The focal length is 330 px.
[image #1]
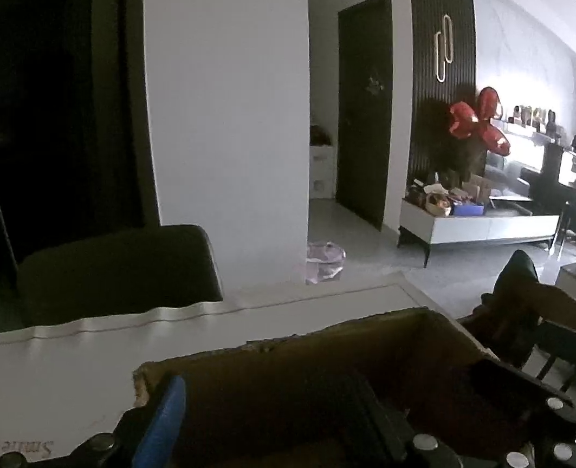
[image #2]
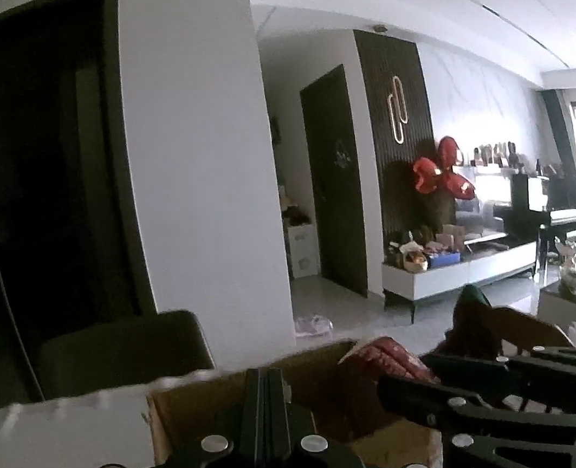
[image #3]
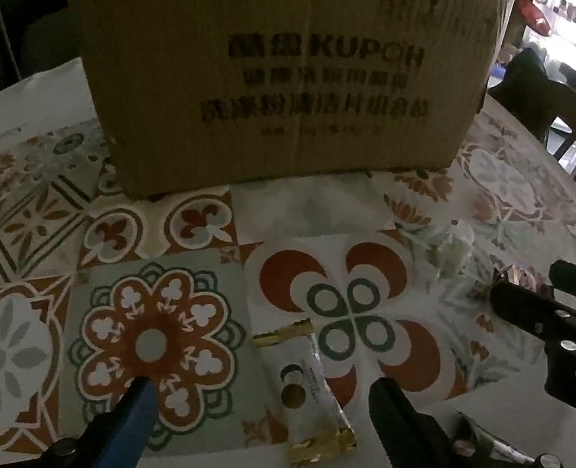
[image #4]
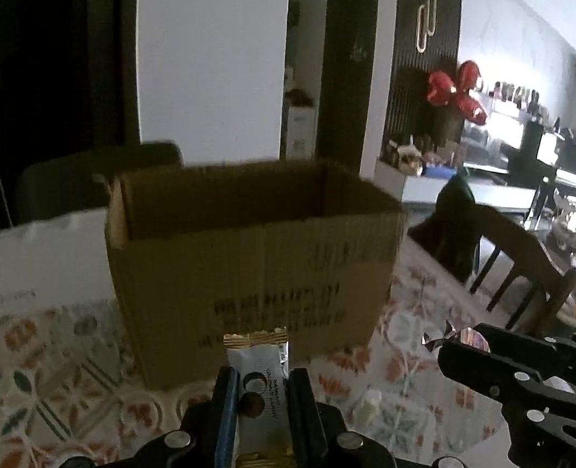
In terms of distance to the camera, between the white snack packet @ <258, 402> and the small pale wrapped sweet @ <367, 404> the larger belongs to the small pale wrapped sweet.
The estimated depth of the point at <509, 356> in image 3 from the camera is 0.14 m.
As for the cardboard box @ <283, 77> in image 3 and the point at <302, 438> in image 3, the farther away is the cardboard box @ <283, 77> in image 3.
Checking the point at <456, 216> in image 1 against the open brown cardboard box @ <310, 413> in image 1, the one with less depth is the open brown cardboard box @ <310, 413> in image 1.
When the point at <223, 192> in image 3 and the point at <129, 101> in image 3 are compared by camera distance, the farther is the point at <223, 192> in image 3.
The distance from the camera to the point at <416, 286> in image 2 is 2.19 m.
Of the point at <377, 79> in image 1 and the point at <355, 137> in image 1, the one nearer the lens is the point at <377, 79> in image 1.
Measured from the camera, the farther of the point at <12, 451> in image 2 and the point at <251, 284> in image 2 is the point at <251, 284> in image 2.
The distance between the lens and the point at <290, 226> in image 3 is 0.18 m.
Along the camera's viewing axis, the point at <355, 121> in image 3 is 0.18 m out.
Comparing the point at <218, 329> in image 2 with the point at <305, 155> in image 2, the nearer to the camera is the point at <218, 329> in image 2.
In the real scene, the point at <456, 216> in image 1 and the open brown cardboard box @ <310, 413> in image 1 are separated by 2.19 m, point to point.
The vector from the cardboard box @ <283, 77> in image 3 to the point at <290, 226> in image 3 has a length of 0.08 m.
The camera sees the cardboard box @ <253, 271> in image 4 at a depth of 0.22 m.
